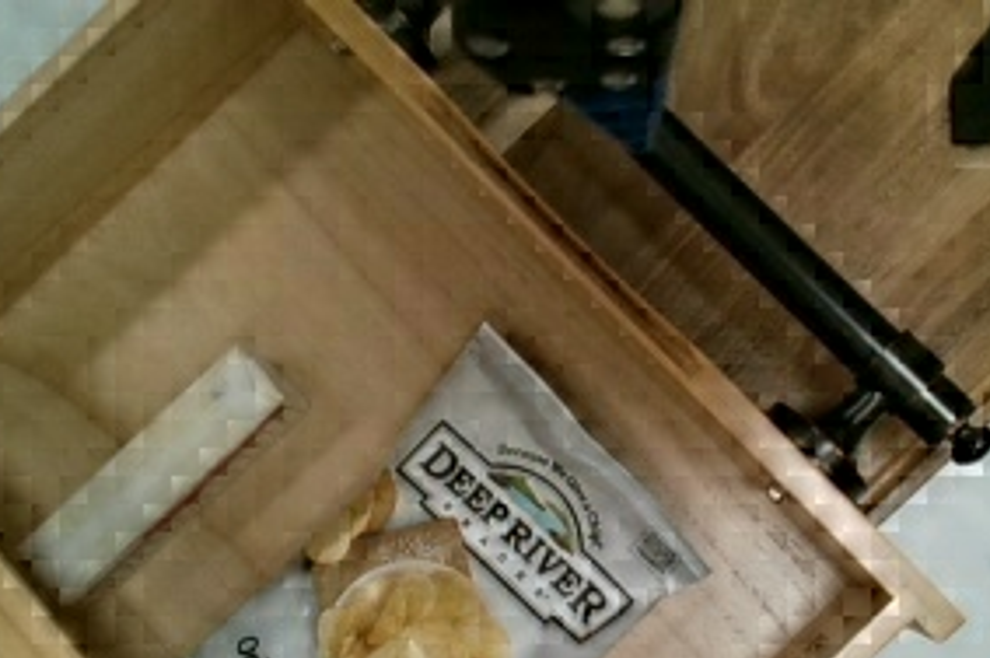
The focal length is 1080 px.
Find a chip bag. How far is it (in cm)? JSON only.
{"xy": [432, 593], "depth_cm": 40.5}
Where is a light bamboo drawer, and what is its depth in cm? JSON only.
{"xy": [239, 264], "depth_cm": 46.5}
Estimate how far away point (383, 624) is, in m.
0.404
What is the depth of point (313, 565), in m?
0.415
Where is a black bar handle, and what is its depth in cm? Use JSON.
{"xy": [799, 278], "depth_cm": 38.2}
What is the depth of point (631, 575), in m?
0.410
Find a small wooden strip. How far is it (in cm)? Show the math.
Position in the image: (152, 470)
Edges: (43, 576), (265, 368)
Span in pixels = sqrt((265 - 43)^2 + (576 - 368)^2) = 304 px
Real span: about 11.6 cm
Depth = focal length * real span / span in pixels = 1080 * 11.6 / 304 = 41.2 cm
